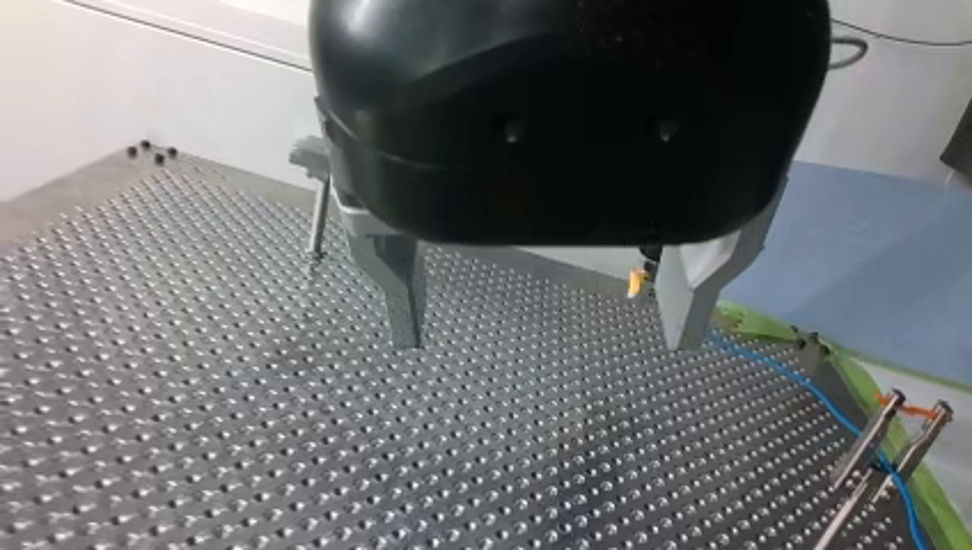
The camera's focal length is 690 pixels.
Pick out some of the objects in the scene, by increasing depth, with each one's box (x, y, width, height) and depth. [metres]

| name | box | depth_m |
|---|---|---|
| metal post | [871, 401, 83, 101] | 0.352 |
| metal post | [832, 390, 74, 100] | 0.352 |
| green tape | [720, 302, 252, 248] | 0.552 |
| small yellow object | [628, 268, 21, 30] | 0.610 |
| metal post | [307, 174, 23, 85] | 0.662 |

